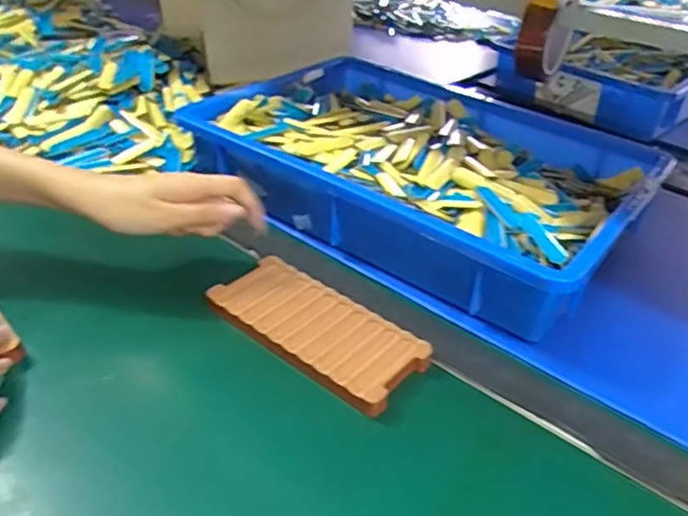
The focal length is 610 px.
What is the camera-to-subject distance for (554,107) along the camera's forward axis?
0.93 m

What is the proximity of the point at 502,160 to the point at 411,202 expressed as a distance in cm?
14.5

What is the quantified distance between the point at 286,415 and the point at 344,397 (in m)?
0.04

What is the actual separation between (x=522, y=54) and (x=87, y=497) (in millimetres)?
578

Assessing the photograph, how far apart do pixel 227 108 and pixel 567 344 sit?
1.424 feet

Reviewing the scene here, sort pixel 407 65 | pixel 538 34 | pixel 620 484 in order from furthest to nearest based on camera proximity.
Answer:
pixel 407 65, pixel 538 34, pixel 620 484

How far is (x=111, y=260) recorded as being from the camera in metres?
0.60

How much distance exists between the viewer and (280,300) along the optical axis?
49.6 cm

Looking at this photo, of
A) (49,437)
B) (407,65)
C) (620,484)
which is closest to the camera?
(620,484)

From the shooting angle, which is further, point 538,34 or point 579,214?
point 538,34

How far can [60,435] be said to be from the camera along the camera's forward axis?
40.7 centimetres

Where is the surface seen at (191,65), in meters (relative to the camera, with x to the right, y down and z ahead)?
(-0.217, -0.275, 0.889)

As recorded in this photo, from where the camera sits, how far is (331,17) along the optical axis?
962 mm

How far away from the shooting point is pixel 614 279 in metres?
0.56

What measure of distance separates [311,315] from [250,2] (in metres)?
0.56

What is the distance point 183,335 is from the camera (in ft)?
1.62

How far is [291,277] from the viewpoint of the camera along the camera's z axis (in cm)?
52.1

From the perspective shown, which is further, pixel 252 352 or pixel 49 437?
pixel 252 352

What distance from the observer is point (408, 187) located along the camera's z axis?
1.791 feet

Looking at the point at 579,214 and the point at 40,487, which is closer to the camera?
the point at 40,487

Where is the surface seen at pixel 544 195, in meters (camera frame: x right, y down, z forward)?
(0.183, -0.057, 0.549)

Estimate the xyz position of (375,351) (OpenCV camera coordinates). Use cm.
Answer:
(2.4, 6.9, 45.3)

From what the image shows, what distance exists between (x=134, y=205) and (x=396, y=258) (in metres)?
0.22
